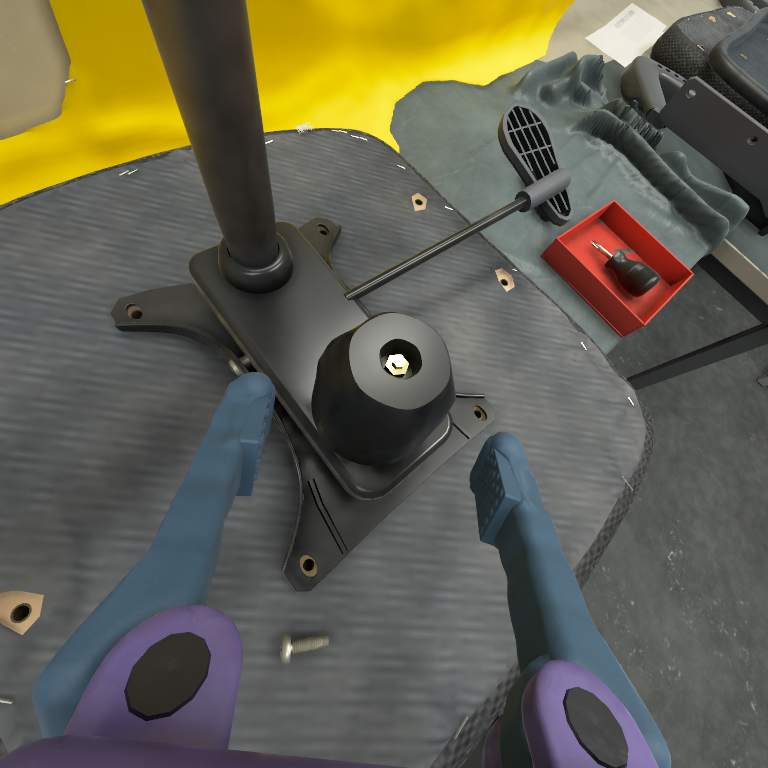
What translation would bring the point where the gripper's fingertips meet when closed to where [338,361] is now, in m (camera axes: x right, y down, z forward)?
(-0.015, -0.029, -0.013)

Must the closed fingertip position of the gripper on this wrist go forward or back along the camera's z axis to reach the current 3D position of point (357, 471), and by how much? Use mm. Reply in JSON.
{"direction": "forward", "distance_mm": 28}

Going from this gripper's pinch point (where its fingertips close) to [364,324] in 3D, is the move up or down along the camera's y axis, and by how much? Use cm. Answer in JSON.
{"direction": "up", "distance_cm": 4.4}

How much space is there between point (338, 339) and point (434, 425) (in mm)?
56

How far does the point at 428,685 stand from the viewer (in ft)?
0.571

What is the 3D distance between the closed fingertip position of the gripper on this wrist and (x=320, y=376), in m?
0.036

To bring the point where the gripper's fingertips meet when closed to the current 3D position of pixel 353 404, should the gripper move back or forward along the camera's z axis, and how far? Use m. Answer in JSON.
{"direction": "back", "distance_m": 0.018}

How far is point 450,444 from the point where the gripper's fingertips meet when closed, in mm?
104

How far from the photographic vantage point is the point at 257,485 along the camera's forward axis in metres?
0.193

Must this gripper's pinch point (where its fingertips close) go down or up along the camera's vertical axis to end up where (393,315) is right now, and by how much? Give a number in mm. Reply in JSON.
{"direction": "up", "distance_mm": 48}

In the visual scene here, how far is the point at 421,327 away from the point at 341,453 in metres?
0.073

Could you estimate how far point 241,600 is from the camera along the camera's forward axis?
0.171 meters

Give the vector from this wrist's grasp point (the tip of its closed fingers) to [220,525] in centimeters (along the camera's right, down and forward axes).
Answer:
(-3.4, 1.0, -6.5)

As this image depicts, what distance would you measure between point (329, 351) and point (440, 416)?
0.054 metres

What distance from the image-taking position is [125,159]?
30.3 cm

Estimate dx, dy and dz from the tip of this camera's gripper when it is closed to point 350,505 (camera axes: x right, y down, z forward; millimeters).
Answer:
(-19, 54, 61)

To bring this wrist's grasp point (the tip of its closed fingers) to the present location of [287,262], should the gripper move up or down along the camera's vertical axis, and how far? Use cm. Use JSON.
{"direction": "up", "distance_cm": 9.1}

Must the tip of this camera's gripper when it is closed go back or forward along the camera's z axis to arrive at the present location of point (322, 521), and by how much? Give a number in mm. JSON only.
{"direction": "forward", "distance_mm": 55}

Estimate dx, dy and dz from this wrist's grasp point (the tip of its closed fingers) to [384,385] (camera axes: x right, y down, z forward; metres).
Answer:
(0.002, -0.020, -0.020)

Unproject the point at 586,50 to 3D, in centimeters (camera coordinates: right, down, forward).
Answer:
(41.1, -67.7, 64.2)
